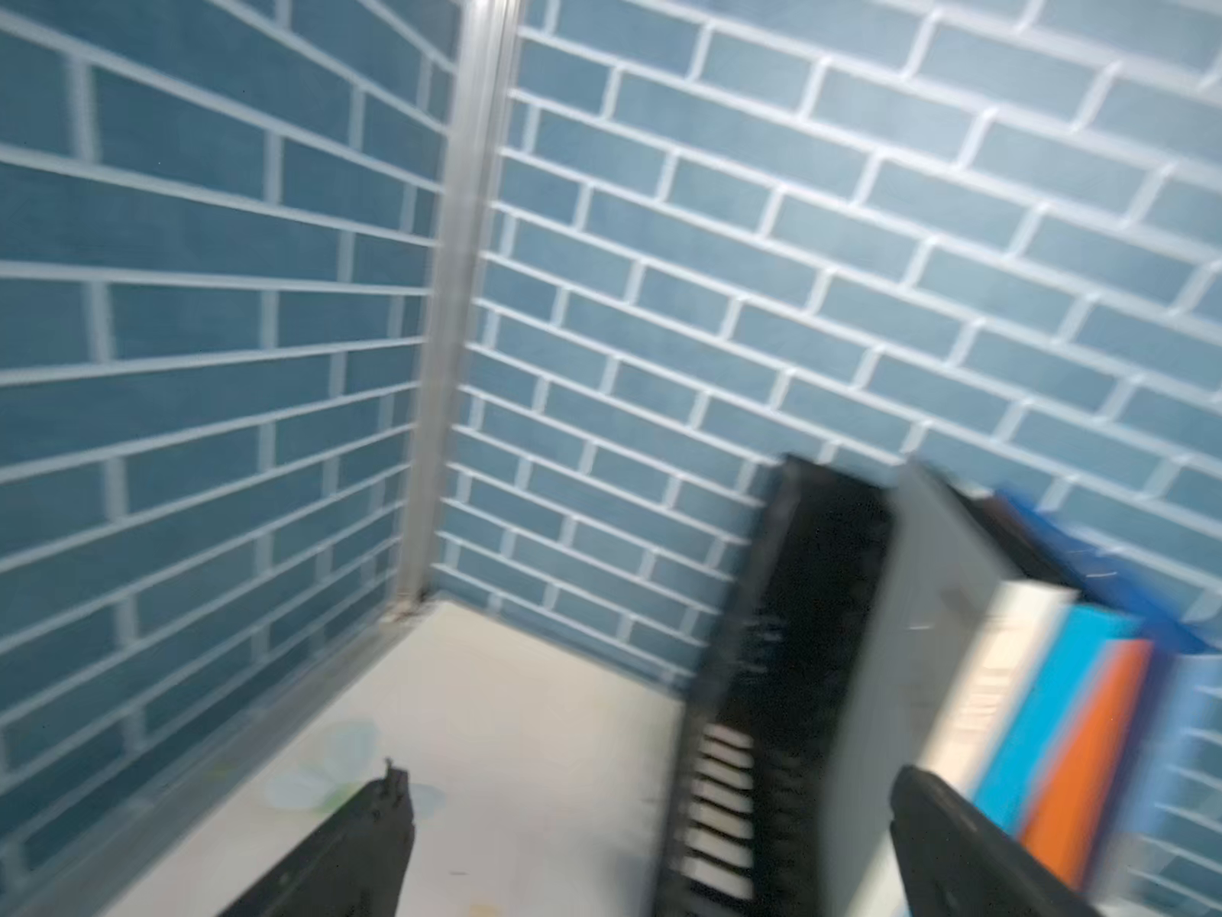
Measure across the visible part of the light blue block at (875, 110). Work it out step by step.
Actual size ≈ 11.3 cm
Opposite edges: (819, 92), (963, 138)
Apparent size = √((963 - 819)² + (138 - 92)²) = 151 px
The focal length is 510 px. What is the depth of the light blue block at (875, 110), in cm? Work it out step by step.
Distance from the camera = focal length × actual size / apparent size = 510 × 11.3 / 151 = 38.2 cm
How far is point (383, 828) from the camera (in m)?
0.082
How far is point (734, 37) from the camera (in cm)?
39.9
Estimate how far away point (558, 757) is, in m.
0.439
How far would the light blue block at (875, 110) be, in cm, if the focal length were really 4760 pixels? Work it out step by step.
Distance from the camera = focal length × actual size / apparent size = 4760 × 11.3 / 151 = 356.2 cm
